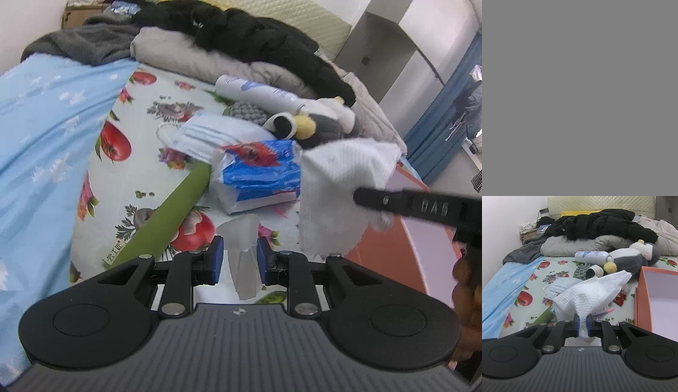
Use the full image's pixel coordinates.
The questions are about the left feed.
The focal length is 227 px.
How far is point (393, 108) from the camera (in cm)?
177.5
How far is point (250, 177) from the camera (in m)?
0.298
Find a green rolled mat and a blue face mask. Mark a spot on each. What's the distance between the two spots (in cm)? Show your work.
Green rolled mat: pixel (168, 223), depth ≈ 24.4 cm
Blue face mask: pixel (211, 136), depth ≈ 34.0 cm
Offset across the image ≈ 12.5 cm
Depth offset = 34.0 - 24.4 = 9.6 cm
Straight-line distance = √(offset across the image² + depth offset²) = √(12.5² + 9.6²) = 15.8 cm
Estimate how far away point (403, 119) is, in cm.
189.7
